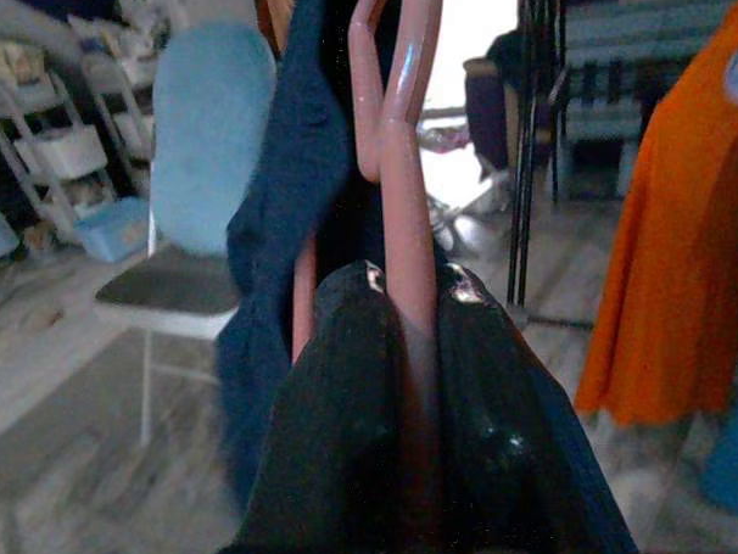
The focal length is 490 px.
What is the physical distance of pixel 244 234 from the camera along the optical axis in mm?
177

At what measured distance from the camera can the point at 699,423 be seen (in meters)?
0.964

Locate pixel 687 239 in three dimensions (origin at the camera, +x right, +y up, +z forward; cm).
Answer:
(41.4, 4.9, 63.8)

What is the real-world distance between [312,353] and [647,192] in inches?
26.35

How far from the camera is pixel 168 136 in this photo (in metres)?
0.979

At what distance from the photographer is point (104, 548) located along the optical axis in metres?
0.935

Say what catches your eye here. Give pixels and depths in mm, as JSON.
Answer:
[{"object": "pink stem", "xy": [403, 169], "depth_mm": 91}]

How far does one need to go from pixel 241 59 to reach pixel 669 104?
27.14 inches

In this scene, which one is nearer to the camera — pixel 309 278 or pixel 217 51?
pixel 309 278

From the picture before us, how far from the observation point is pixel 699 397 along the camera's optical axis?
2.719 feet

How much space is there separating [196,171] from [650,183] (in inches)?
30.41

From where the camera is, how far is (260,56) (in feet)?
2.926

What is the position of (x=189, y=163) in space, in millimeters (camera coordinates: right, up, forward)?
(-352, 222, 959)

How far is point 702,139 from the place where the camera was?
0.582 m

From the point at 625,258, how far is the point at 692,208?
101mm

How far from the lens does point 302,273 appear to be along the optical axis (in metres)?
0.121

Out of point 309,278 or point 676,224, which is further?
point 676,224

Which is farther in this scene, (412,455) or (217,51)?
(217,51)
